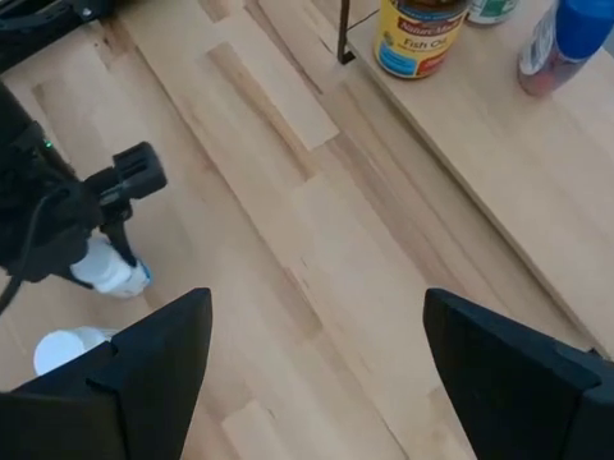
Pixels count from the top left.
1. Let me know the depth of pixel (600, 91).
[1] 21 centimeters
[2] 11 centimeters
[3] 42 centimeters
3
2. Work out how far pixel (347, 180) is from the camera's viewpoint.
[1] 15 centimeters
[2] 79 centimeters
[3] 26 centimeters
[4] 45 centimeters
4
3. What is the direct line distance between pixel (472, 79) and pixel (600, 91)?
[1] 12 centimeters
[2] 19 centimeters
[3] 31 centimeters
1
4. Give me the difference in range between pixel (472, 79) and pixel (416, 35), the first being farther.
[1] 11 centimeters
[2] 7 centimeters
2
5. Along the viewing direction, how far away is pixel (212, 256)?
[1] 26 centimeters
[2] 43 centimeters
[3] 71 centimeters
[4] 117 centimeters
2
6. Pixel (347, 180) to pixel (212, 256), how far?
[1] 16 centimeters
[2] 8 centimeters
1
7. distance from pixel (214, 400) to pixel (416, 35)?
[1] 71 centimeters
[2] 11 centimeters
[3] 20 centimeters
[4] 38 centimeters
4
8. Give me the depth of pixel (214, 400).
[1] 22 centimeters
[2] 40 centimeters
2
